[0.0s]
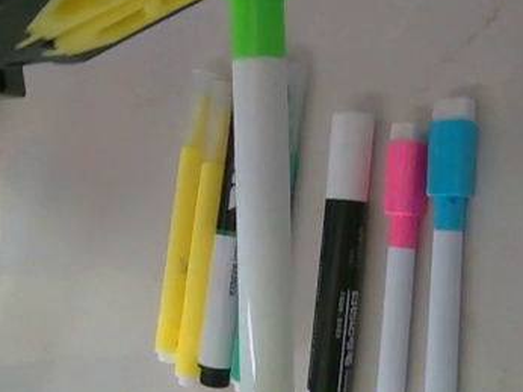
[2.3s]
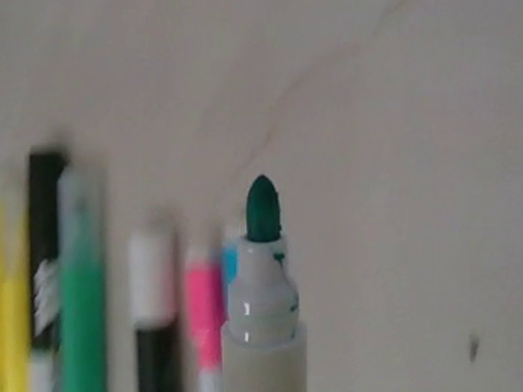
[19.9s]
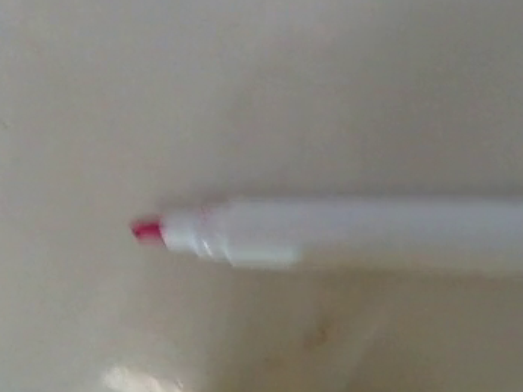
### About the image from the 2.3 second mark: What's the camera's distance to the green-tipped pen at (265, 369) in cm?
~6.0 centimeters.

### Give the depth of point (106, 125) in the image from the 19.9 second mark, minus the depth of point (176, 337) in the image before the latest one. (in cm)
-12.1 centimeters.

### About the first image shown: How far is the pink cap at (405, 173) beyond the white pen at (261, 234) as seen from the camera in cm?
~9.7 centimeters.

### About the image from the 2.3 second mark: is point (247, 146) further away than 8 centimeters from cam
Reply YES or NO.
YES.

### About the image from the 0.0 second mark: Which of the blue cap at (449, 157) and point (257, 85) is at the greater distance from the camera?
The blue cap at (449, 157).

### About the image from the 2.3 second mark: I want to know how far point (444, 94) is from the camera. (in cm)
~16.8 centimeters.

